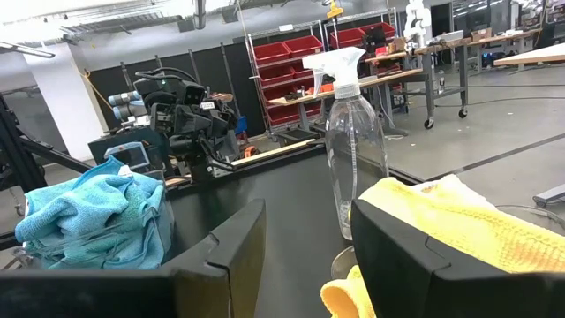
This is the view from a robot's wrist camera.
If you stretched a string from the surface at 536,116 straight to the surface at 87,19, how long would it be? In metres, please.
Approx. 5.840 m.
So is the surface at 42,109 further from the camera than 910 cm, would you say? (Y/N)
N.
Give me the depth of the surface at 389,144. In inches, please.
Approx. 135.4 in.
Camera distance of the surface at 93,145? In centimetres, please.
Approx. 252.5 cm.
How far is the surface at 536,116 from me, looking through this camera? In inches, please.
Approx. 125.8 in.
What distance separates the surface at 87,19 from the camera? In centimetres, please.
Approx. 398.2 cm.
